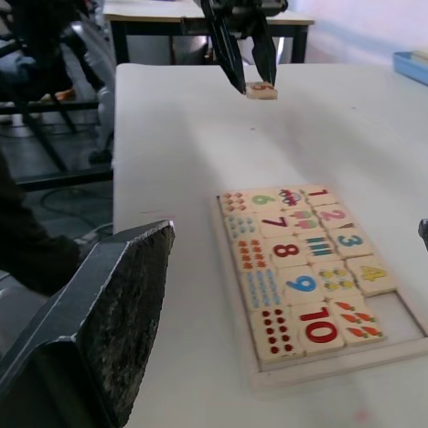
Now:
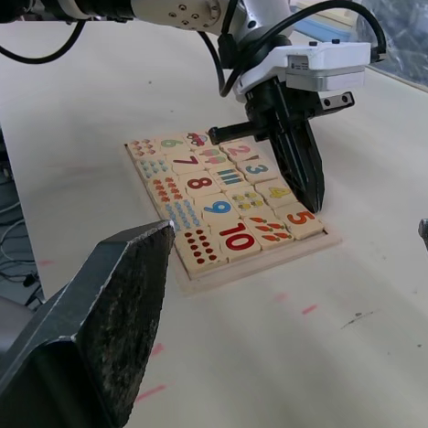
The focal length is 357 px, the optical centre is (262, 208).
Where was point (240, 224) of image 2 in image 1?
[323, 309]
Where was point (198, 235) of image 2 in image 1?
[277, 316]
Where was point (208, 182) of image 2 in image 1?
[295, 250]
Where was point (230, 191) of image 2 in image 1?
[318, 265]
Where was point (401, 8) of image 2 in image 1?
out of view
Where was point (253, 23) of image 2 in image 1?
moved
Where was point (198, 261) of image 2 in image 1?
[272, 349]
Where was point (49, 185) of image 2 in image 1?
hidden
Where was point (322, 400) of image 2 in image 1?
out of view
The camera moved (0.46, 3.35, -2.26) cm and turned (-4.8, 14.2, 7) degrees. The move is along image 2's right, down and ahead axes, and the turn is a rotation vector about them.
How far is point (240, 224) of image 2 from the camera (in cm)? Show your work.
In image 1: (323, 309)
Lens distortion: small
Without the rotation = (323, 309) rotated by (4.8, -14.2, -7) degrees = (243, 274)
Parallax in y = 274 - 224 = 50 px
Pixels from centre = 274 - 208 = 66 px
Depth = (focal length · move down - pixels from centre · move ahead) / parallax = (357 · 3.35 - 66 · (-2.26)) / 50 = (1195.95 - (-149.16)) / 50 = 1345.11 / 50 = 26.9 cm
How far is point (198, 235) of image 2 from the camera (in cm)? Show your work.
In image 1: (277, 316)
Lens distortion: small
Without the rotation = (277, 316) rotated by (4.8, -14.2, -7) degrees = (200, 288)
Parallax in y = 288 - 235 = 53 px
Pixels from centre = 288 - 208 = 80 px
Depth = (focal length · move down - pixels from centre · move ahead) / parallax = (357 · 3.35 - 80 · (-2.26)) / 53 = (1195.95 - (-180.8)) / 53 = 1376.75 / 53 = 26.0 cm
